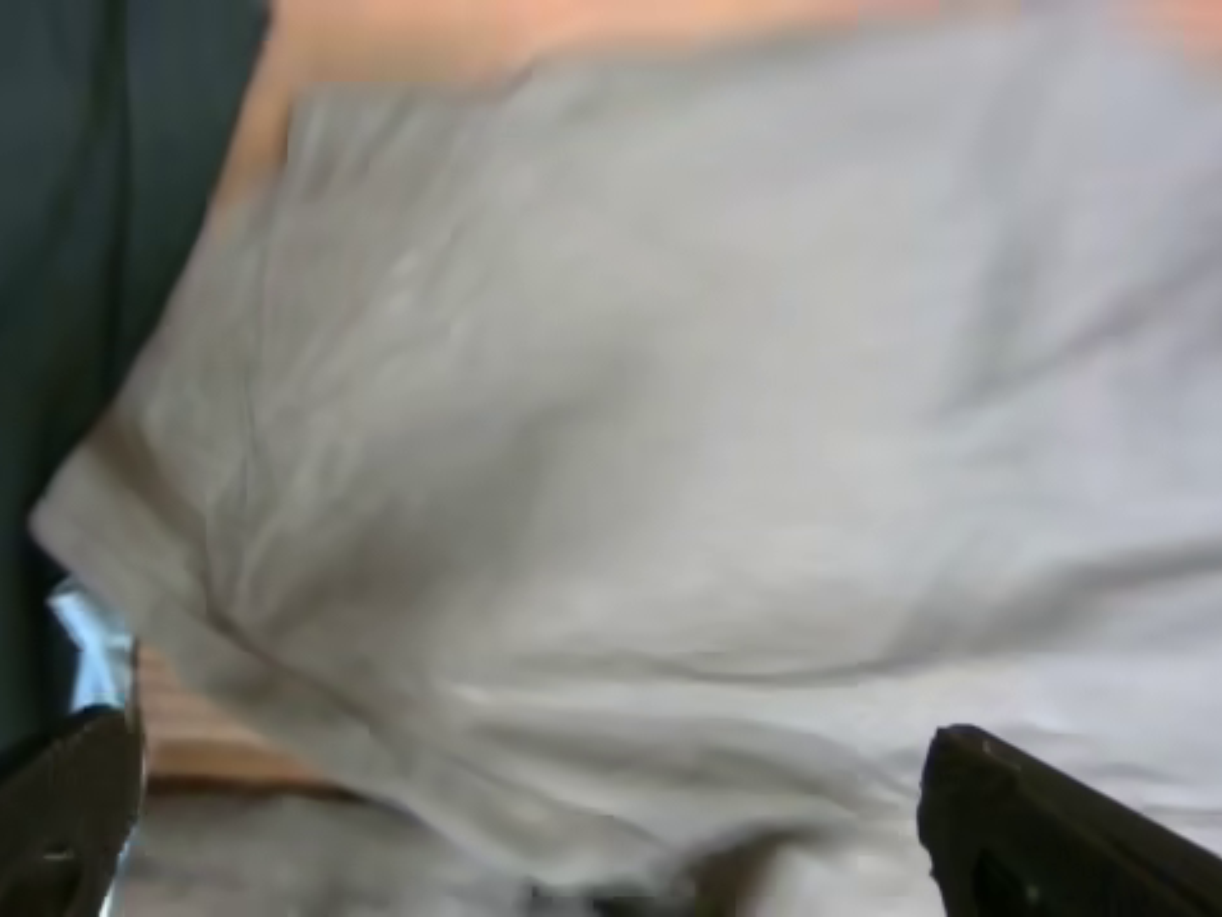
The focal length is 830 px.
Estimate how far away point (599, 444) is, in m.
0.269
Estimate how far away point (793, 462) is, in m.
0.276
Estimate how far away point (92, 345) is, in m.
0.235
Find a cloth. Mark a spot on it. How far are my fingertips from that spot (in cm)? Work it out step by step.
Where the fingertips would meet: pixel (526, 753), depth ≈ 9.5 cm
Cloth: pixel (721, 429), depth ≈ 27.2 cm
Forward = object depth − fingertip depth = 27.2 − 9.5 = 17.7 cm
Right of the fingertips ≈ 6.2 cm
Down from the fingertips ≈ -4.4 cm
Straight-line distance = √(forward² + right² + down²) = √(17.7² + 6.2² + (-4.4)²) = 19.3 cm
